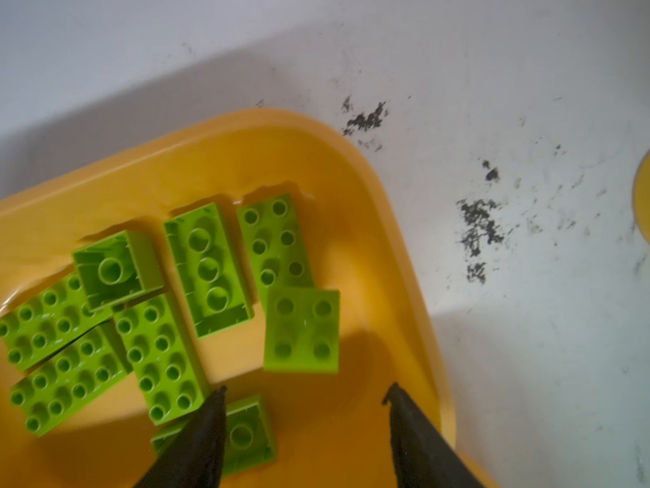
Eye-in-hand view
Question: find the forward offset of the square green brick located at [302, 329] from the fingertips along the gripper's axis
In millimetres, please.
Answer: 31

